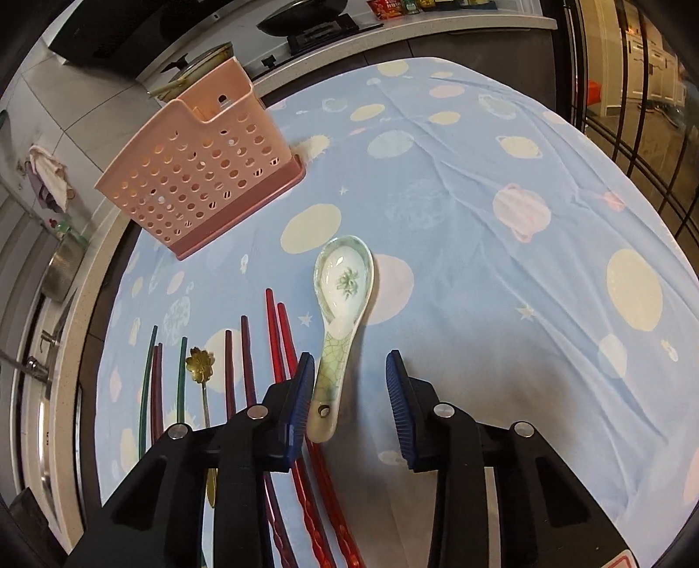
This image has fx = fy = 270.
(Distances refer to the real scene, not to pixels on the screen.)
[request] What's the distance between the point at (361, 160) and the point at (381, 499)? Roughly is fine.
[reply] Roughly 255 mm.
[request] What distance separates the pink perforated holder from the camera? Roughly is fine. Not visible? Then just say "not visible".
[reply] I'd say 205 mm.
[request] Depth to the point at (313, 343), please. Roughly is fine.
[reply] Around 157 mm.
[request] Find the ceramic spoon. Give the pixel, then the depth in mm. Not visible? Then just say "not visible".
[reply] (345, 280), 165 mm
